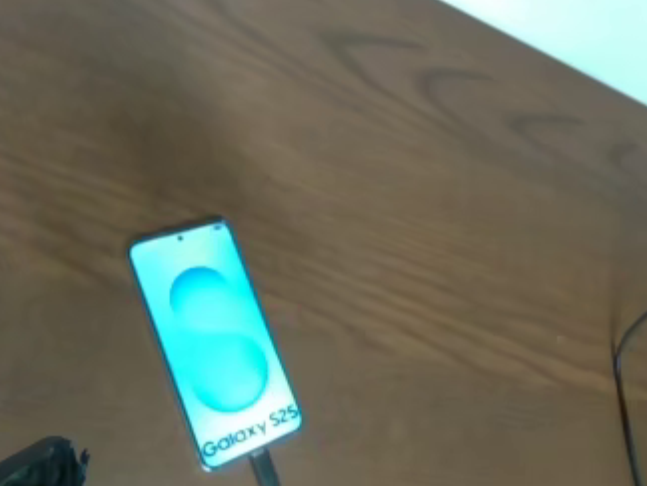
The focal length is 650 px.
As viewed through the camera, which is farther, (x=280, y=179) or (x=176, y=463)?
(x=280, y=179)

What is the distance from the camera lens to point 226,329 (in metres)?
0.413

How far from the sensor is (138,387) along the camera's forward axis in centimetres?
38.8

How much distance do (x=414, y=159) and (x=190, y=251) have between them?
8.43 inches

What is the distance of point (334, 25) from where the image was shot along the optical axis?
548 mm

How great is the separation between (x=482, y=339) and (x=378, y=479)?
0.144 m

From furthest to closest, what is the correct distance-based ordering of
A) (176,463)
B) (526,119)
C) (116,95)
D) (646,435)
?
1. (526,119)
2. (646,435)
3. (116,95)
4. (176,463)

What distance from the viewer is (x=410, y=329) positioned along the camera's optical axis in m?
0.484

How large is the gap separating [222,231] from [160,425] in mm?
127

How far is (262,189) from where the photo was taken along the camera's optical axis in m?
0.468

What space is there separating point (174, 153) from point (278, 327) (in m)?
0.136

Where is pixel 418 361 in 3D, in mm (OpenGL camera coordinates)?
(71, -87, -478)

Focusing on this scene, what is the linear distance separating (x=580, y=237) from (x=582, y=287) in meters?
0.052

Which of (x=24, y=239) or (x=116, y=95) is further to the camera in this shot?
(x=116, y=95)

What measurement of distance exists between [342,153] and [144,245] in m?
0.175

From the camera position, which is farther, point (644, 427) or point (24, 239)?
point (644, 427)

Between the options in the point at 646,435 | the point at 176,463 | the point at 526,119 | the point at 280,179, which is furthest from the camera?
the point at 526,119

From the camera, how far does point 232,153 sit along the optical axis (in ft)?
1.531

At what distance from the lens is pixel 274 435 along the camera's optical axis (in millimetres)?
404

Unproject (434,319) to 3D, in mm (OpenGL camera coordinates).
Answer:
(86, -59, -497)

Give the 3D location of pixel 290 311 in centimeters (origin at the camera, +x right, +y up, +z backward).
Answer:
(-2.2, -4.6, -44.7)

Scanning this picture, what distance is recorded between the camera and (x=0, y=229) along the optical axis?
1.258 ft

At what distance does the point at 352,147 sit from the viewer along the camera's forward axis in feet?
1.689
